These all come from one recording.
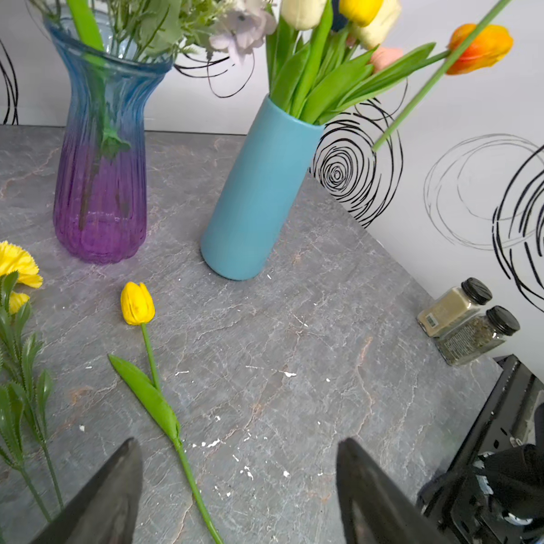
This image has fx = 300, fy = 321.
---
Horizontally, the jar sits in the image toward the right.
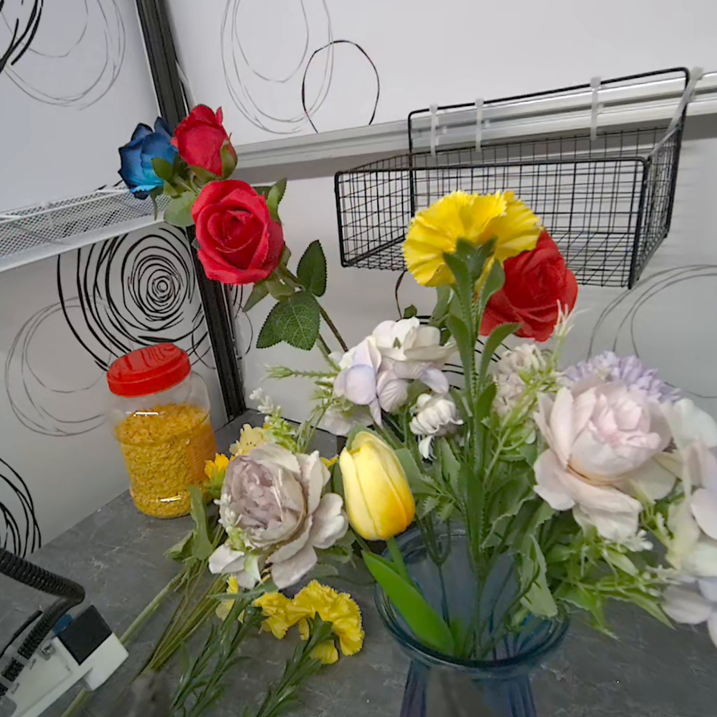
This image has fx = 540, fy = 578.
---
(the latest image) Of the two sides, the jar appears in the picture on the left.
